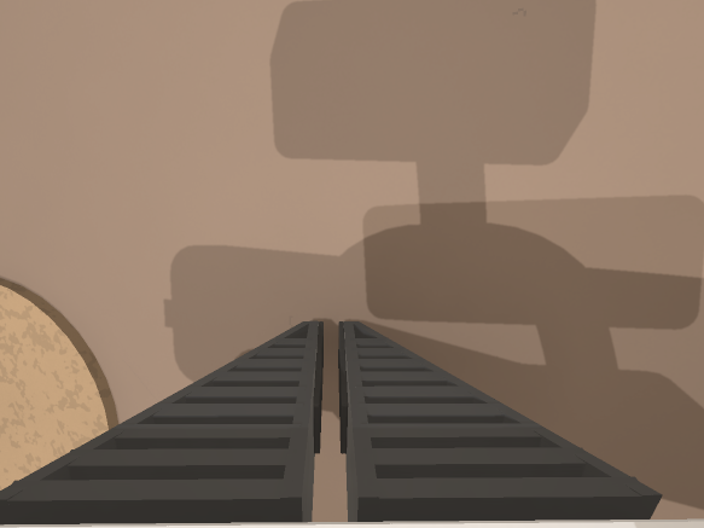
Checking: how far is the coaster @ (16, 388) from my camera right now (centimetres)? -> 11.9 cm
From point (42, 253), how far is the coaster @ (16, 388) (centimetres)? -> 5.1 cm
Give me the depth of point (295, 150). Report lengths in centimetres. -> 9.2 cm
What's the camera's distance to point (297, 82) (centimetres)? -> 8.9 cm
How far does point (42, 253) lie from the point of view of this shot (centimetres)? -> 11.2 cm
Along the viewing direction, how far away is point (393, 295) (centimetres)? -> 9.4 cm
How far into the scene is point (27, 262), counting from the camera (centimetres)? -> 11.4 cm
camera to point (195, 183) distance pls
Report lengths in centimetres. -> 9.8 cm
